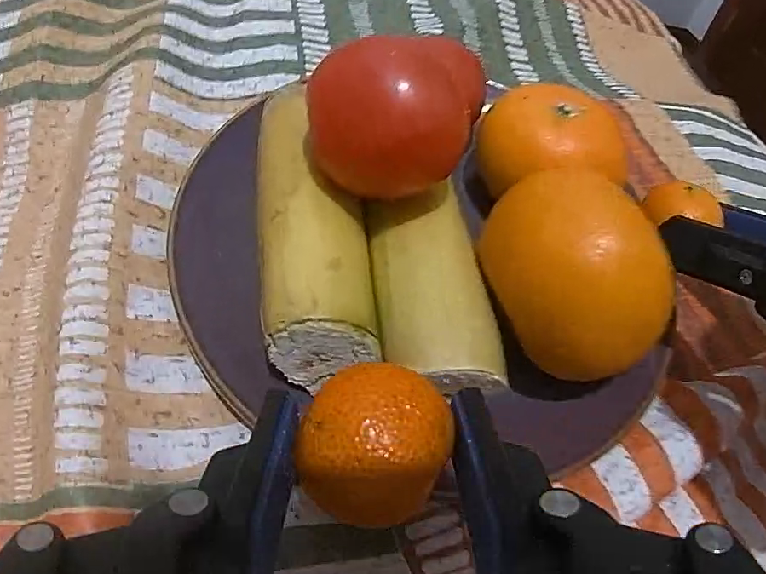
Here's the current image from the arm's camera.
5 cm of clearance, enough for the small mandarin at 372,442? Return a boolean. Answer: true
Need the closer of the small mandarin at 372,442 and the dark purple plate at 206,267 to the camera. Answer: the small mandarin
